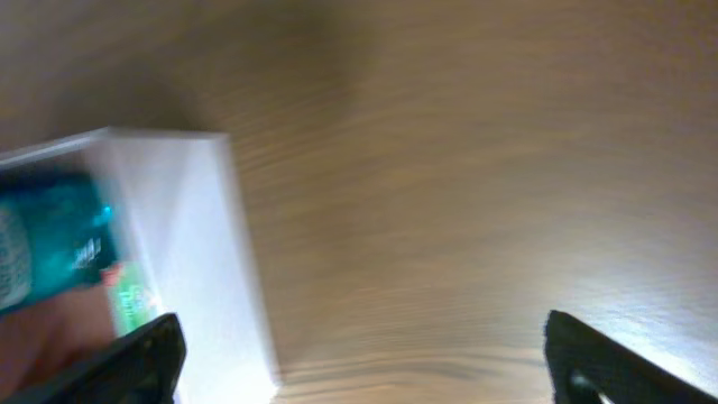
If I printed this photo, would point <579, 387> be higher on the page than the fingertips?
Nope.
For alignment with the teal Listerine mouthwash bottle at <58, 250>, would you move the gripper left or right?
Left.
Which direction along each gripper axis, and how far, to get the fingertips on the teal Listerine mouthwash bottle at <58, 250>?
Left: 0.199 m, then down: 0.059 m, then forward: 0.131 m.
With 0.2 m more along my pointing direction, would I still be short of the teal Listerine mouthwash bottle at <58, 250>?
Nope.
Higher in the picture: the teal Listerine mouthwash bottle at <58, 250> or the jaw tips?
The teal Listerine mouthwash bottle at <58, 250>.
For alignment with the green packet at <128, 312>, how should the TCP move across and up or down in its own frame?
Left: 0.169 m, then down: 0.115 m.
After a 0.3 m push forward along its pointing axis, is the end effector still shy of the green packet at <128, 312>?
Nope.
